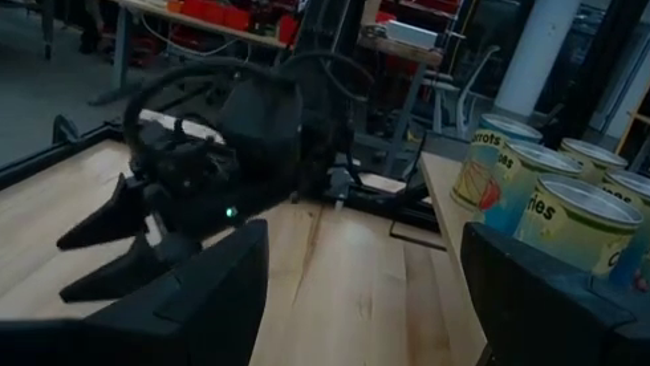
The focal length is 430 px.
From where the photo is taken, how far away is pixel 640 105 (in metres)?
4.228

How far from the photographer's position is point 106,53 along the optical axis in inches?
177.42

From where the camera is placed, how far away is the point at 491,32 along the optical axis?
15.020 feet

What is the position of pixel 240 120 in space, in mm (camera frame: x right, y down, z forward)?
(-63, -48, 323)

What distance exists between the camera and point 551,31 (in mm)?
4467

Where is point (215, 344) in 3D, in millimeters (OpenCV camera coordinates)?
(-18, 26, 71)

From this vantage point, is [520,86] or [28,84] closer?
[28,84]

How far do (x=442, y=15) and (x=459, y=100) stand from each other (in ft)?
2.947

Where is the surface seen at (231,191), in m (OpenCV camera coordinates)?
(-0.076, 0.007, 0.355)

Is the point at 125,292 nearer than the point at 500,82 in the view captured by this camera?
Yes

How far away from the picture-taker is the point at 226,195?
35.5 cm

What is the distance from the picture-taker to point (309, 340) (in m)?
0.470

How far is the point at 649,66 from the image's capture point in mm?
4210

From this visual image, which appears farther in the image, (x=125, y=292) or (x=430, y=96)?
(x=430, y=96)

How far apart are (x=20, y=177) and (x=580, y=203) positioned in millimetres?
671

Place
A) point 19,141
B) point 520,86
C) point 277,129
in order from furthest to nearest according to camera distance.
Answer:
point 520,86
point 19,141
point 277,129

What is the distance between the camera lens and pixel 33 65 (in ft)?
12.274

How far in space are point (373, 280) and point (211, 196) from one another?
0.325m

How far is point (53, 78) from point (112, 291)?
3.965 m

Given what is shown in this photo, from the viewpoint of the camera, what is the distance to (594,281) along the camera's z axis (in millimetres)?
74

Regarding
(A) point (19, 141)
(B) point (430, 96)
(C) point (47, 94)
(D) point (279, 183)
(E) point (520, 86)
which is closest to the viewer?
(D) point (279, 183)

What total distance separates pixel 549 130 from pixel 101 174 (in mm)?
711

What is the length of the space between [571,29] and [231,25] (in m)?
3.765
